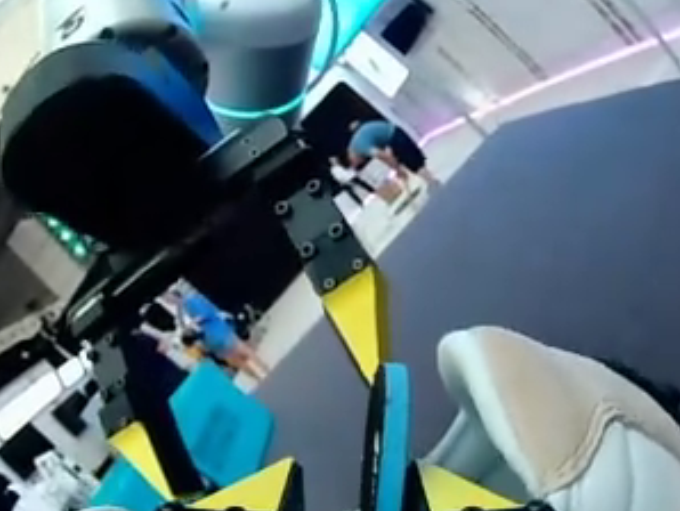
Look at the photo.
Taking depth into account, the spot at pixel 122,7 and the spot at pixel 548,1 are 4092 mm apart.
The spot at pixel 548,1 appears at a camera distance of 3307 mm.
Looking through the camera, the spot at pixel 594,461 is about 80 mm away.
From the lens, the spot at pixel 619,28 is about 2932 mm away.
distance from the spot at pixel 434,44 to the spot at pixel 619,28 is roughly 2338 mm
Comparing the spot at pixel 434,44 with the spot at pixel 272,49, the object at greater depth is the spot at pixel 434,44.
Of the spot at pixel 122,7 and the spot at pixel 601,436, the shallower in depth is the spot at pixel 601,436.
